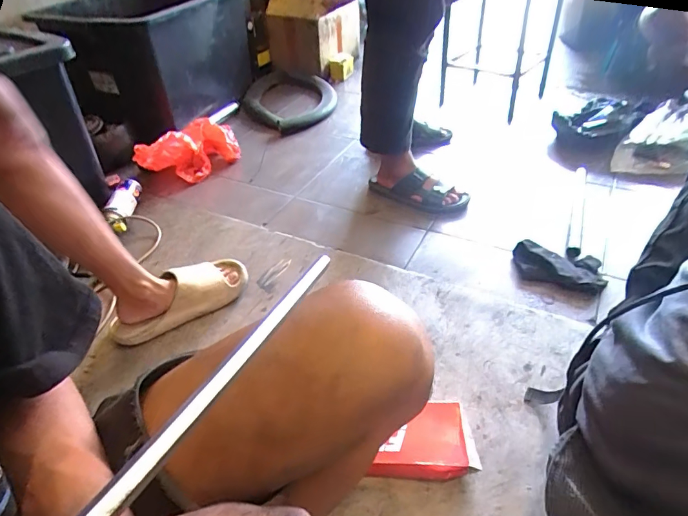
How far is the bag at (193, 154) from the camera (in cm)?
142.2
